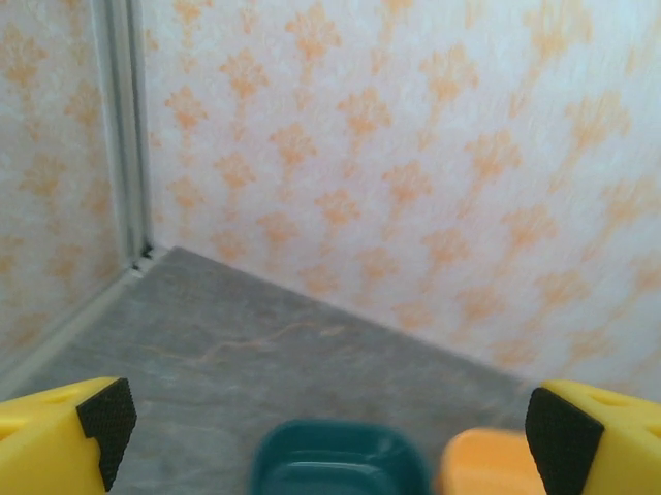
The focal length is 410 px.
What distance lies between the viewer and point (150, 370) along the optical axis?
461 mm

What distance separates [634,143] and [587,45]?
0.10m

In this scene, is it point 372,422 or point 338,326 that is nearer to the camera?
point 372,422

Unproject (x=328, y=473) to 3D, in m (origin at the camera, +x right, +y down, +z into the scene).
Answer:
(0.004, 0.230, 0.411)

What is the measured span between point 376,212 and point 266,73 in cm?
20.4

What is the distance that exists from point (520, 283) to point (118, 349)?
487mm

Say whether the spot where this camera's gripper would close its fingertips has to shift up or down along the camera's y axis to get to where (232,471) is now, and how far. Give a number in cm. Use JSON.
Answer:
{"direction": "down", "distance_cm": 18.6}

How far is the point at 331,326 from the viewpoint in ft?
1.88

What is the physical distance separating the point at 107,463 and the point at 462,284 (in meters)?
0.49

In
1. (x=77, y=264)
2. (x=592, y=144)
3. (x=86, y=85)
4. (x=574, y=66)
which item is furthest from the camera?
(x=77, y=264)

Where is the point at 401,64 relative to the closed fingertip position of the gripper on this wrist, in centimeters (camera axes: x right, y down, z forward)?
(7.4, -21.8, 30.9)

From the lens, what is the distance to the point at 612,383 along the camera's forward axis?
1.742 ft

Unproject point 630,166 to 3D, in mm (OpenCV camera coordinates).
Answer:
(296, -80, 391)

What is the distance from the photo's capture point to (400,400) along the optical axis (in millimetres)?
502

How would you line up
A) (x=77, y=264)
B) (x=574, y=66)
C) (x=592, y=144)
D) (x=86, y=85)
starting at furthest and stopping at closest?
1. (x=77, y=264)
2. (x=86, y=85)
3. (x=592, y=144)
4. (x=574, y=66)

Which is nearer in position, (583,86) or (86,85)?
(583,86)

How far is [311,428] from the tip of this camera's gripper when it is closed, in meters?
0.32

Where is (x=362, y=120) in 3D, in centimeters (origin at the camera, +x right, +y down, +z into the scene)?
(4.0, -14.1, 44.5)

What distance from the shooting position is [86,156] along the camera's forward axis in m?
0.49

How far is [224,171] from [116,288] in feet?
0.74

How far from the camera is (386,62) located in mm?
406

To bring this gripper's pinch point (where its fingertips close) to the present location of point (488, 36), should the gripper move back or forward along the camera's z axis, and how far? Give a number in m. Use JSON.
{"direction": "forward", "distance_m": 0.275}

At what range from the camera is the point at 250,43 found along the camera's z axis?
43.6 cm

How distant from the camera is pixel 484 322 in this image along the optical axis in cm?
54.0

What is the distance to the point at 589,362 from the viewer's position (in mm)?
525

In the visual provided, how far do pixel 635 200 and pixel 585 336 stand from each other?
190 millimetres

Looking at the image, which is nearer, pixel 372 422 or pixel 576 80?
pixel 576 80
